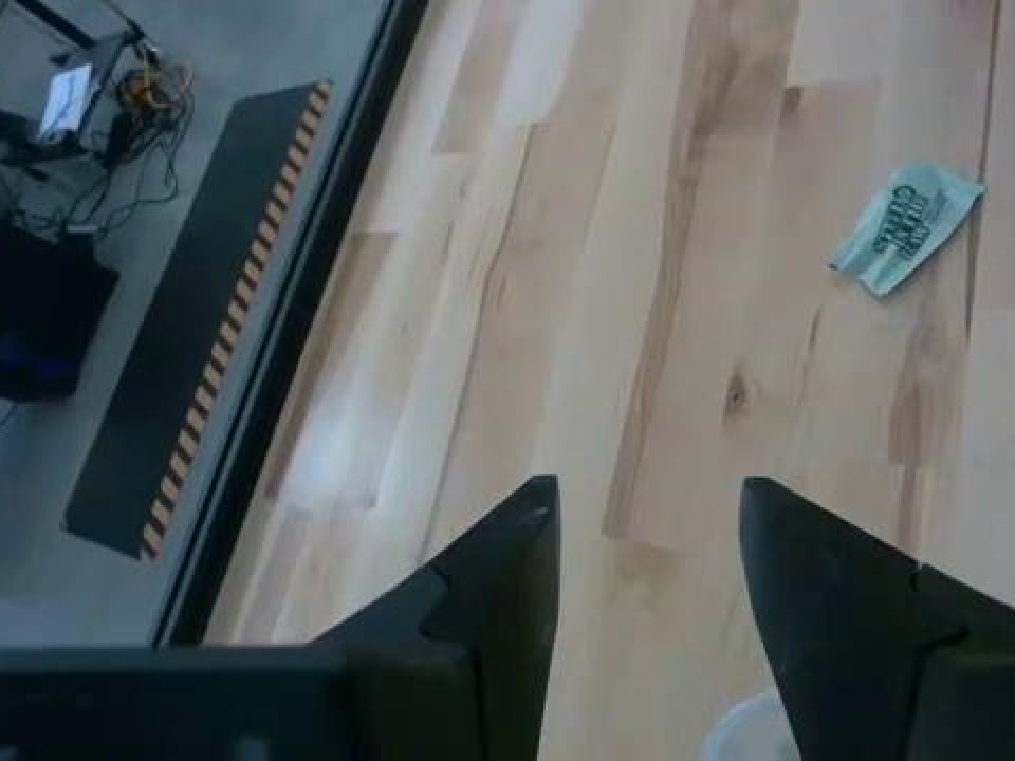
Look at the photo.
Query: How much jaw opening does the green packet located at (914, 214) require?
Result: ~1.3 in
